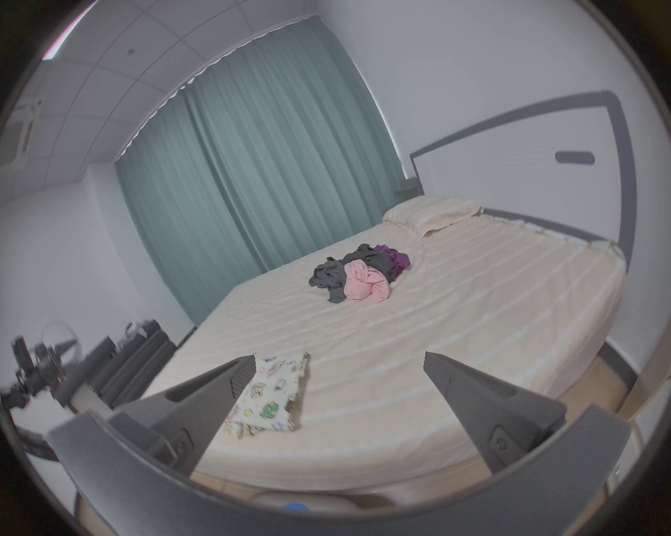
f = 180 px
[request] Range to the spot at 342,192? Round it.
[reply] Along the camera's viewing axis, the spot at 342,192 is 1.7 metres out.
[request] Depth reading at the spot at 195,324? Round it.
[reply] The spot at 195,324 appears at a camera distance of 2.2 metres.
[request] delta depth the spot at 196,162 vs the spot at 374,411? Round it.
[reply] The camera's distance to the spot at 196,162 is greater than its distance to the spot at 374,411 by 1.2 metres.
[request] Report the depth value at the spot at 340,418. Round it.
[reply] The depth of the spot at 340,418 is 0.3 metres.
